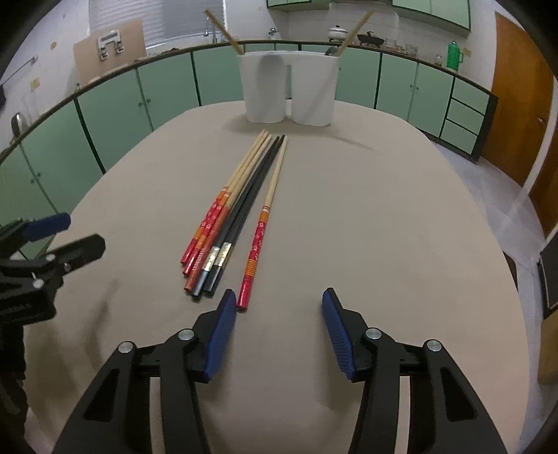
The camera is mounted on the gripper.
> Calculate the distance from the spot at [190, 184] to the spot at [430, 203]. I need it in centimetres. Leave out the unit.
25.6
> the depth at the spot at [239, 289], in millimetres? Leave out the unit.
133
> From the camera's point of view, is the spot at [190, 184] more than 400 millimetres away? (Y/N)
N
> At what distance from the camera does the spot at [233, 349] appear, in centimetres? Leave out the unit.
10.8
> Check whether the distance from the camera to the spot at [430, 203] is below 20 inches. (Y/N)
Y
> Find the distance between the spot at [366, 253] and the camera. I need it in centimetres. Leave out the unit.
14.7
